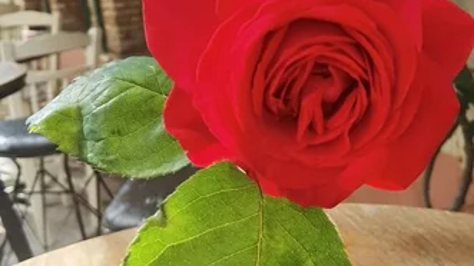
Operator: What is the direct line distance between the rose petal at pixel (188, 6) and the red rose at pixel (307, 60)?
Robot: 39 mm
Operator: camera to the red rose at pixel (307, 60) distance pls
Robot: 340 mm
